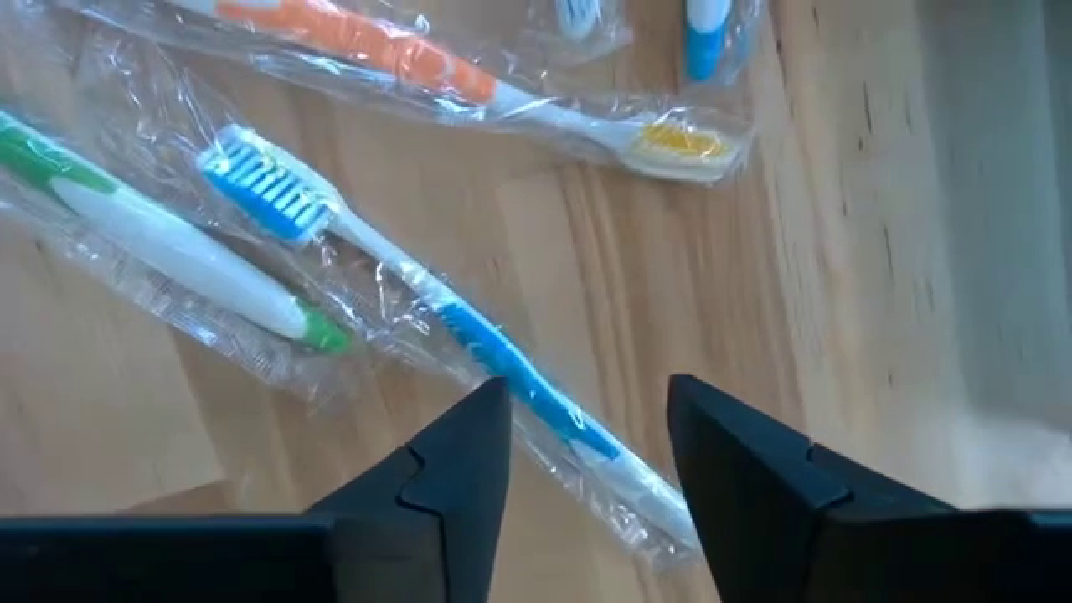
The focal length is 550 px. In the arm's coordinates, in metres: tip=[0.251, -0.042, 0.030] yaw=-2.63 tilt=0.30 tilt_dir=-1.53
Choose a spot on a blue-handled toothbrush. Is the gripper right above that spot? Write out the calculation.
Blue-handled toothbrush: at (505, 359)
Where the gripper would land: (565, 356)
Offset right in the picture ≈ -0.017 m
Offset up in the picture ≈ 0.001 m
Picture right, in the arm's axes = (cos(yaw), sin(yaw)) = (cos(-2.63), sin(-2.63)) = (-0.872, -0.490)
Picture up, in the arm's axes = (-sin(yaw), cos(yaw)) = (0.490, -0.872)
Move = offset right · picture right + offset up · picture up = -0.017 · (-0.872, -0.490) + 0.001 · (0.490, -0.872) = (0.015, 0.007) m
Goal = tip + move = (0.251, -0.042) + (0.015, 0.007) = (0.266, -0.035) m
Distance to move = √(0.015² + 0.007²) = 0.017 m
Lined up (within 0.02 m)? 0.017 < 0.02, so yes
